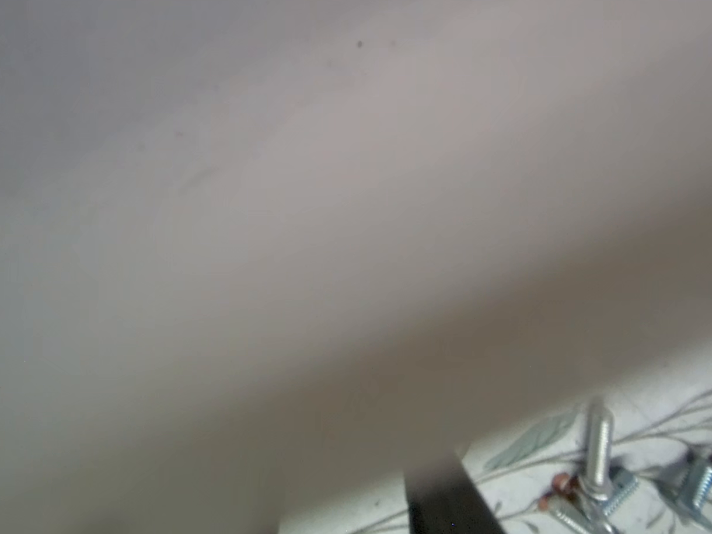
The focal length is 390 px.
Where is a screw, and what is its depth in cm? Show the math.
Pixel: (594, 479)
Edge pixels: (595, 400), (596, 500)
Span in the image = √((596 - 595)² + (500 - 400)²) = 100 px
True span ≈ 2.5 cm
Depth = focal length · true span / span in the image = 390 · 2.5 / 100 = 9.8 cm
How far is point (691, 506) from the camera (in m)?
0.106
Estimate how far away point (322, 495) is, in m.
0.068
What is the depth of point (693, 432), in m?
0.106
